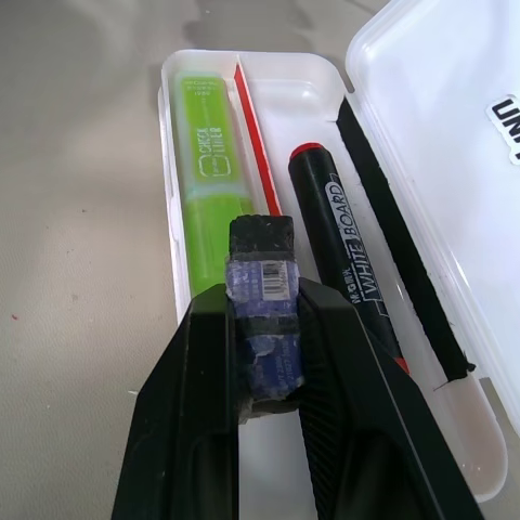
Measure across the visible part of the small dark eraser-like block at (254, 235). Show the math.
Physical span ≈ 1.4 cm
Edges: (229, 235), (292, 237)
Span in pixels = √((292 − 229)² + (237 − 235)²) = 63 px
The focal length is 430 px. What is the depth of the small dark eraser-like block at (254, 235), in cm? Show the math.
Distance from the camera = focal length × physical span / span in pixels = 430 × 1.4 / 63 = 9.6 cm
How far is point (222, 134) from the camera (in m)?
0.172
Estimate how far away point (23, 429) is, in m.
0.118
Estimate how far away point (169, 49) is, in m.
0.233
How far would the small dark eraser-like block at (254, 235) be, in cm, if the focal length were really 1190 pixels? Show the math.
Distance from the camera = focal length × physical span / span in pixels = 1190 × 1.4 / 63 = 26.4 cm
